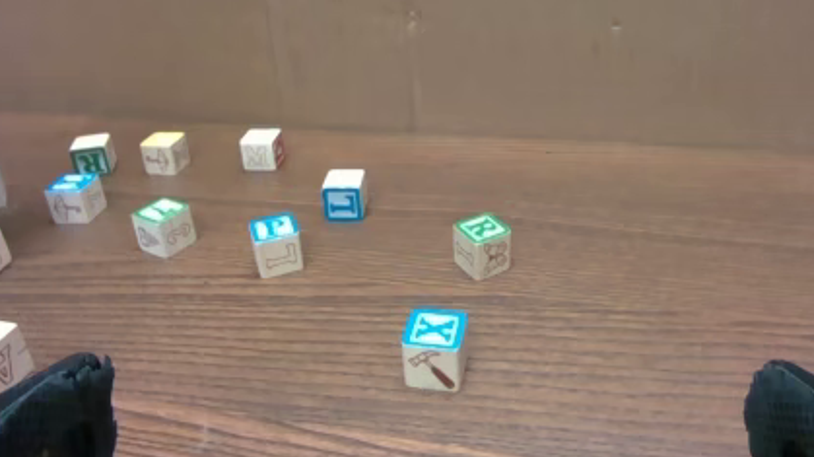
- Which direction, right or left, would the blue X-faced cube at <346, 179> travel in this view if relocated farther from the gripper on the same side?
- left
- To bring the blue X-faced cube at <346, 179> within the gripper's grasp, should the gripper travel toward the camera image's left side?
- yes
